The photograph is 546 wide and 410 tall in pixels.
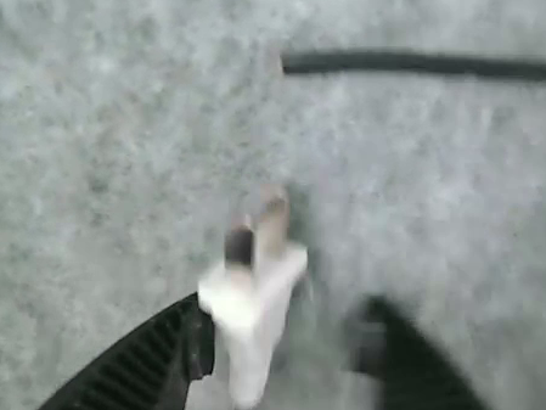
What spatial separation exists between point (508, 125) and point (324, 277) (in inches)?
1.92

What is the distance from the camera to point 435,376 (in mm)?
98

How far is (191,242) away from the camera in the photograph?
120mm

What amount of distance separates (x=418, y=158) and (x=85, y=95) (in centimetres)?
6.6

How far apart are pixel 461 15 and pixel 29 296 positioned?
11.0 centimetres

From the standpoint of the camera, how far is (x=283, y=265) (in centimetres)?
11.3

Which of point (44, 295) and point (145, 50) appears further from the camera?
point (44, 295)

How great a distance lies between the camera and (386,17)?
9.8 cm

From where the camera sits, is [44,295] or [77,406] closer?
[77,406]

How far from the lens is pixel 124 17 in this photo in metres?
0.100

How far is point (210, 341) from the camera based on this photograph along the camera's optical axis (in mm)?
114

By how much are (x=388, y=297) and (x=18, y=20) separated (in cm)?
9.4

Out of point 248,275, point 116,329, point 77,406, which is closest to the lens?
point 77,406

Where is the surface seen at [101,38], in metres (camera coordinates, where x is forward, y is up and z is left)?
(0.102, 0.031, 0.032)

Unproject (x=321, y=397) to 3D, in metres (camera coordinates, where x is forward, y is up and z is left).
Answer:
(0.138, -0.049, -0.012)

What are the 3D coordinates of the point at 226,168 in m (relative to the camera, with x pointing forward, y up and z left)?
(0.112, 0.007, 0.009)

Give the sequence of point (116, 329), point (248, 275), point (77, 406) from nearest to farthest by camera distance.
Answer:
point (77, 406)
point (248, 275)
point (116, 329)

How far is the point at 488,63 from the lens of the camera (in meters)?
0.100

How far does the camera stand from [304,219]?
11.6 cm

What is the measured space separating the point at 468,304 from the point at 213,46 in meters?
0.079

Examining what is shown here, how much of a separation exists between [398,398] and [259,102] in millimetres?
59

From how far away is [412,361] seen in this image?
102 millimetres
